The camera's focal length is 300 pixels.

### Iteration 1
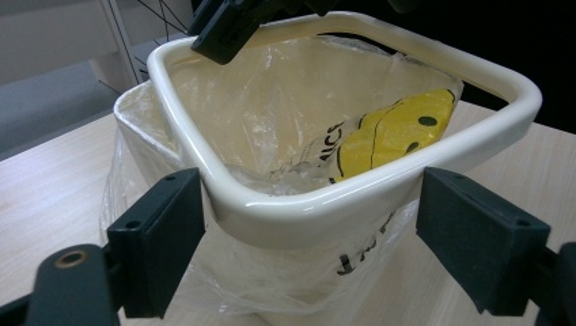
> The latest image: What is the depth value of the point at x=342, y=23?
23.2cm.
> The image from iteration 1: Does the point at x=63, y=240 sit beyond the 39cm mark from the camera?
No.

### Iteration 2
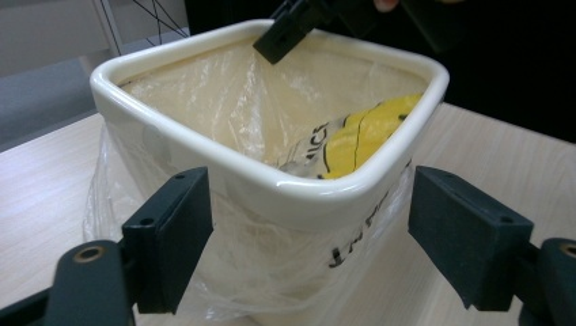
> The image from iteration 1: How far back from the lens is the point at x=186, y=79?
20.0cm.
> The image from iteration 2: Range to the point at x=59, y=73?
189.9cm.
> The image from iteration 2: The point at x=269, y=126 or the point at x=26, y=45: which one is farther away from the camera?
The point at x=26, y=45.
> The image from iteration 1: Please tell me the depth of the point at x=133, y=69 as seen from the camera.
151.3cm.
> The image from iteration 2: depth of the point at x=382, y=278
24.2cm.
